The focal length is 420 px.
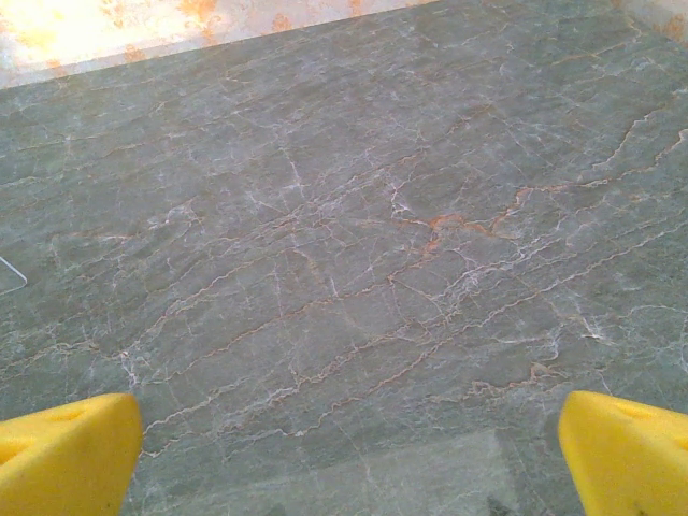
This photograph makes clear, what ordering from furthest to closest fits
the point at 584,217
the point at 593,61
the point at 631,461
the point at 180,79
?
the point at 180,79
the point at 593,61
the point at 584,217
the point at 631,461

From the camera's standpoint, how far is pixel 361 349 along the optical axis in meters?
0.17

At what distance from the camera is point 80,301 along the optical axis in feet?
0.66

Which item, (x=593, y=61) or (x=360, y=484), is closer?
(x=360, y=484)

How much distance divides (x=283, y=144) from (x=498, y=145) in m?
0.13

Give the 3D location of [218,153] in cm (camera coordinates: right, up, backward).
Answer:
(-8.2, 6.4, -26.4)

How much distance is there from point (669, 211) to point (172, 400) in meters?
0.24

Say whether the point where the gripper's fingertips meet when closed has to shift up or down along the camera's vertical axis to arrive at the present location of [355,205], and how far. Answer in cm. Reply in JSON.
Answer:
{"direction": "up", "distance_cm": 6.1}

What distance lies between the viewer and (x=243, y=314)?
186 millimetres

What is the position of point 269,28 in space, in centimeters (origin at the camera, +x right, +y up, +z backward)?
(-7.3, 20.9, -38.5)

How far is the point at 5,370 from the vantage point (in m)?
0.18

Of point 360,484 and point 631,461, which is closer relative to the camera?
point 631,461

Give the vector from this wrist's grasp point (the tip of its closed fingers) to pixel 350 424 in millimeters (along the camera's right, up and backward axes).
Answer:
(1, -26, -58)

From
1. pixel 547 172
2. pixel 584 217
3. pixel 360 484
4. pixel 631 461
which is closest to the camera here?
pixel 631 461

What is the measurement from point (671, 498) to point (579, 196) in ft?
0.56

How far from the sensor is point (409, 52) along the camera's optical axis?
32.2cm

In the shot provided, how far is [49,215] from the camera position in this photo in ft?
0.80

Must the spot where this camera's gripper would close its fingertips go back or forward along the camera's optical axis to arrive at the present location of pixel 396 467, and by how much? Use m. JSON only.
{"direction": "forward", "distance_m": 0.047}

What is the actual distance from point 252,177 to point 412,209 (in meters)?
0.10

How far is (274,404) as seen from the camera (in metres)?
0.16

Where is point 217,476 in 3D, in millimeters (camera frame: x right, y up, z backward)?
(-45, -77, -144)

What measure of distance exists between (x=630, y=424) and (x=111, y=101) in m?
0.38

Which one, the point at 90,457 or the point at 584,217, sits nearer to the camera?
the point at 90,457

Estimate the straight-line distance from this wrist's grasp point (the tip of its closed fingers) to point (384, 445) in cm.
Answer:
6.2

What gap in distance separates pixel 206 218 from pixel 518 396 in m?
0.17

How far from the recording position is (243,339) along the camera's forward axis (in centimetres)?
17.8

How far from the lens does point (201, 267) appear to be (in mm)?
206
